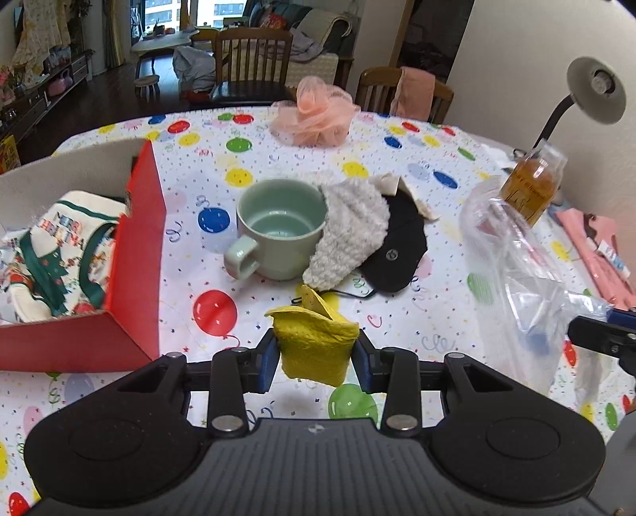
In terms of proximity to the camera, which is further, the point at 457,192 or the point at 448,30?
the point at 448,30

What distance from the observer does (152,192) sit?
27.1cm

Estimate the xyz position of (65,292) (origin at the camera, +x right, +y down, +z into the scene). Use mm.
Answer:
(-238, 26, 209)

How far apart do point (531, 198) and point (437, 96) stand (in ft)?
3.157

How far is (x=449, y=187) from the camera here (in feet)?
1.566

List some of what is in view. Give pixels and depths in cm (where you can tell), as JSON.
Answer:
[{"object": "green mug", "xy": [278, 228]}, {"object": "black eye mask", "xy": [398, 254], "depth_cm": 31.8}, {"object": "pink mesh pouf", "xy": [314, 117]}, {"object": "yellow sponge cloth", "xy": [314, 345], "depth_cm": 12.7}, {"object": "fluffy white cloth", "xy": [350, 234], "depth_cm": 27.6}, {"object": "red box", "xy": [135, 254], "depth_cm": 21.0}]

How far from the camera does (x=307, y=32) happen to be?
173.9 centimetres

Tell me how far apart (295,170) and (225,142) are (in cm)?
14.1

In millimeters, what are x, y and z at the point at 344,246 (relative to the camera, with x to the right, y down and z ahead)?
(27, -17, 272)

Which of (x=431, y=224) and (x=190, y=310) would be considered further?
(x=431, y=224)

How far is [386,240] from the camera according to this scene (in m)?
0.323

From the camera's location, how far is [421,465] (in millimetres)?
46

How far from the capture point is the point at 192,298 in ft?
0.907

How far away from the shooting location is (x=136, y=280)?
0.667 feet

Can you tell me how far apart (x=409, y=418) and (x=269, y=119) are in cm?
57.6

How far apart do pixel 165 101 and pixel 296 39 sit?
55.40 inches

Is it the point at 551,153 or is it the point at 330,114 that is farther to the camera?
the point at 330,114

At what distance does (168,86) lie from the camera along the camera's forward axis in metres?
2.395
